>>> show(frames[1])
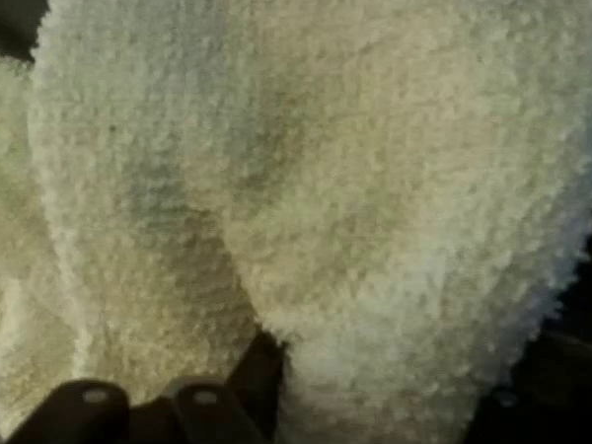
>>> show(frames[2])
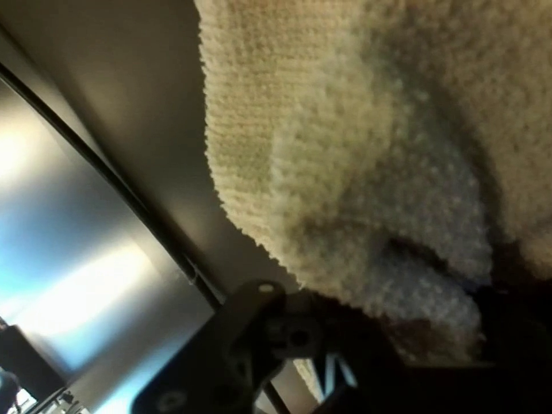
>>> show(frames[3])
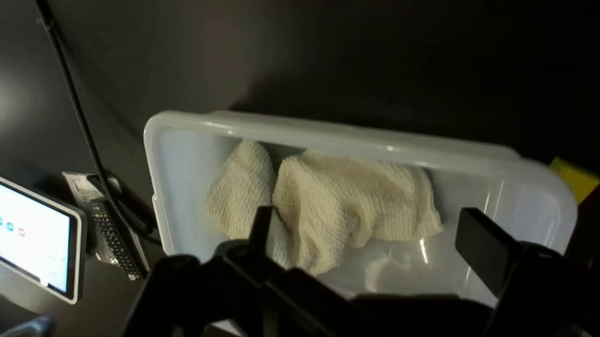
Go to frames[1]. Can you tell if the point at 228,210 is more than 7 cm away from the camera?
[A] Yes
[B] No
[A]

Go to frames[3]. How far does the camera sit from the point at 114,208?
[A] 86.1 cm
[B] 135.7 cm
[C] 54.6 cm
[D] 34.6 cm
[C]

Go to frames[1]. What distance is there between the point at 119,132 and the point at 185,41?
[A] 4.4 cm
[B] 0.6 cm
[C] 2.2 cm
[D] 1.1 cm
[C]

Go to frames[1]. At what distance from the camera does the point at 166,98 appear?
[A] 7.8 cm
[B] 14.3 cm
[B]

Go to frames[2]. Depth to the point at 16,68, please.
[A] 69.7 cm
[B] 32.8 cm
[B]

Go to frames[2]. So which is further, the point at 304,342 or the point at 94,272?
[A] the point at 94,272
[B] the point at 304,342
[A]

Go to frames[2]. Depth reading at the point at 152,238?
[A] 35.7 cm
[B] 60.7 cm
[A]

